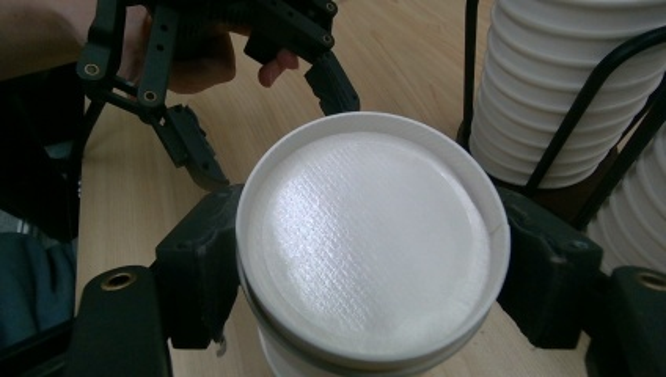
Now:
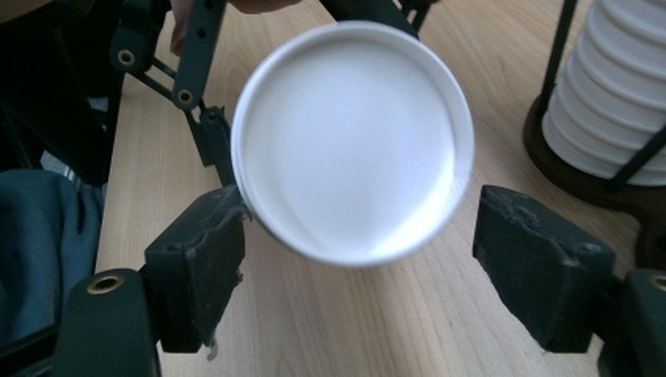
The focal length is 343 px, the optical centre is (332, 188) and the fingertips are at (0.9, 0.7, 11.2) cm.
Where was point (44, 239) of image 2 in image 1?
[18, 303]
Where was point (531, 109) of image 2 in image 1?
[459, 129]
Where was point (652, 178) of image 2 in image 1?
[556, 180]
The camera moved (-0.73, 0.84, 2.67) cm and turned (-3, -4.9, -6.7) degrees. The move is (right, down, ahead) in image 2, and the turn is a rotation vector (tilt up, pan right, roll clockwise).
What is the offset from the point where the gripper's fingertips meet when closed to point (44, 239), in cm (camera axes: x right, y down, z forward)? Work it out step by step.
Match in image 1: (18, 303)
Lens distortion: small
Corrected for the turn = (18, 303) rotated by (3, 4.9, 6.7) degrees = (62, 244)
Parallax in x = 62 - 44 = 18 px
Pixels from centre = 62 - 332 = -270 px
Depth = (focal length · move right - pixels from centre · move ahead) / parallax = (343 · (-0.73) - (-270) · 2.67) / 18 = (-250.39 - (-720.9)) / 18 = 470.51 / 18 = 26.1 cm
Right of the camera ≈ -22.1 cm
Down from the camera ≈ 4.0 cm
From the fingertips = (right, down, depth) - fingertips = (-22.1, 4.0, 26.1) - (0.9, 0.7, 11.2) = (-23.0, 3.3, 14.9) cm
Would closing now pinch that exact spot? no
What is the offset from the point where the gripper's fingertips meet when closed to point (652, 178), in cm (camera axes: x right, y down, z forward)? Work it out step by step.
Match in image 1: (556, 180)
Lens distortion: small
Corrected for the turn = (556, 180) rotated by (3, 4.9, 6.7) degrees = (601, 191)
Parallax in x = 601 - 652 = -51 px
Pixels from centre = 601 - 332 = 269 px
Depth = (focal length · move right - pixels from centre · move ahead) / parallax = (343 · (-0.73) - 269 · 2.67) / (-51) = (-250.39 - 718.23) / (-51) = -968.62 / (-51) = 19.0 cm
Right of the camera ≈ 18.0 cm
Down from the camera ≈ -0.6 cm
From the fingertips = (right, down, depth) - fingertips = (18.0, -0.6, 19.0) - (0.9, 0.7, 11.2) = (17.1, -1.3, 7.8) cm
Would closing now pinch that exact spot? no
